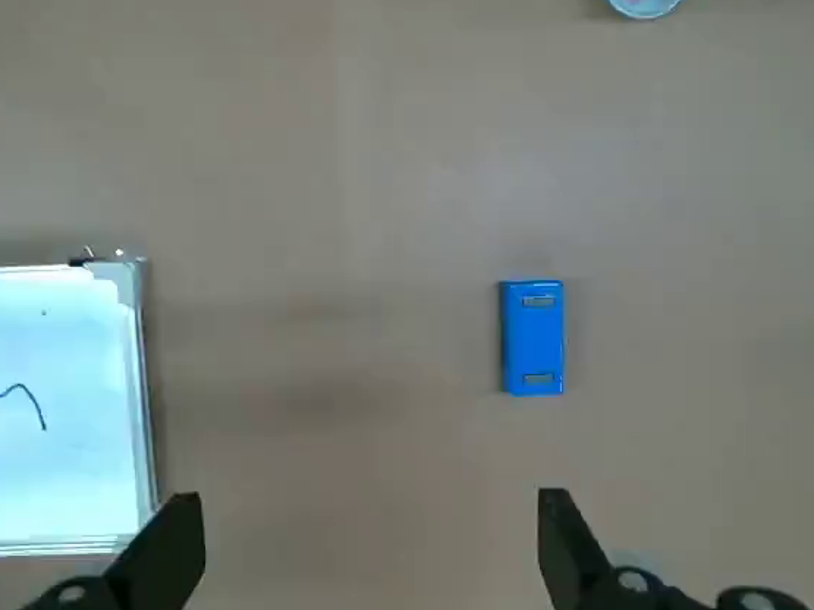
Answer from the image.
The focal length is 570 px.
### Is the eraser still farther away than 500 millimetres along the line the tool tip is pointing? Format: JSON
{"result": false}

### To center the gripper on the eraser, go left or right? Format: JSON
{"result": "right"}

